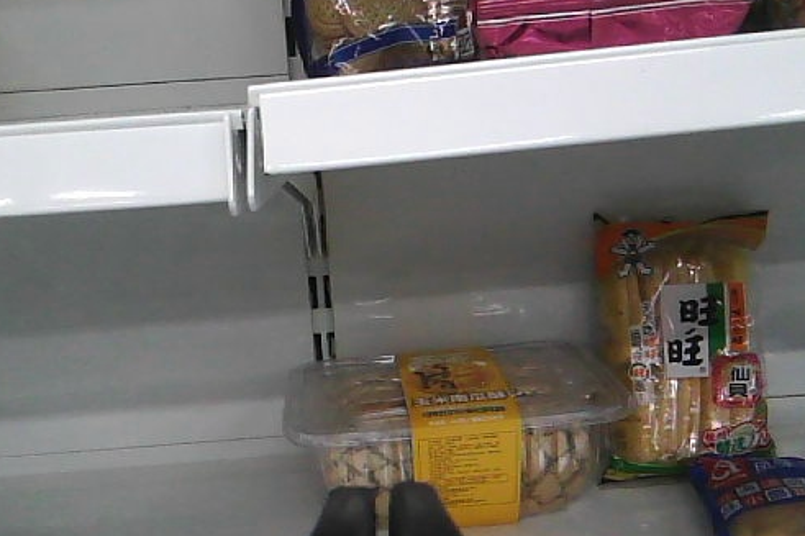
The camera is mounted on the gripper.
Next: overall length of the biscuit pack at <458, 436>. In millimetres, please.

208

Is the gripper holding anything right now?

No, the dark fingers look empty, in front of the clear tub with the yellow label.

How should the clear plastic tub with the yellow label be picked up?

Gently, kept level, without crushing it

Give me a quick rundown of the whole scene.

It's a white shelving unit, mostly empty on the left. The lower shelf has a clear tub of snacks with a yellow label, a see-through snack bag with orange at the top, and part of a blue and red package at the right edge. More packaged snacks, including a bright pink one, are partly visible on the shelf above.

